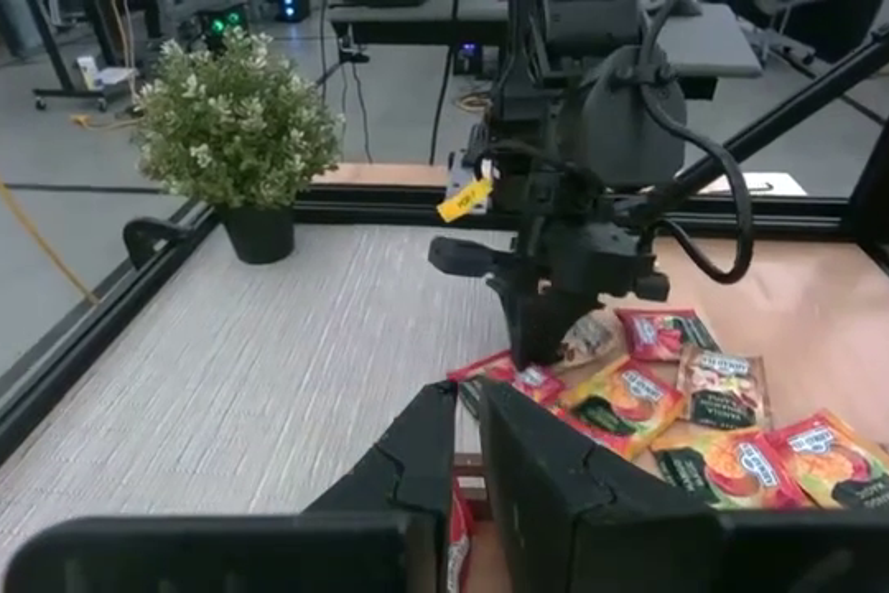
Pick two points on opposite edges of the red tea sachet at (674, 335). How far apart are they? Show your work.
True span ~ 7.3 cm
Edges: (626, 335), (710, 335)
Span in pixels = 710 - 626 = 84 px
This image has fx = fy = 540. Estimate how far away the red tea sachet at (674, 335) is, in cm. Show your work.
Depth = focal length * true span / span in pixels = 540 * 7.3 / 84 = 46.9 cm
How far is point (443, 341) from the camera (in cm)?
46.8
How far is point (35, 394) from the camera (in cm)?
41.7
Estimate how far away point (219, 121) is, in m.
0.446
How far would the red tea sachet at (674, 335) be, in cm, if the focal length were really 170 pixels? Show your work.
Depth = focal length * true span / span in pixels = 170 * 7.3 / 84 = 14.8 cm
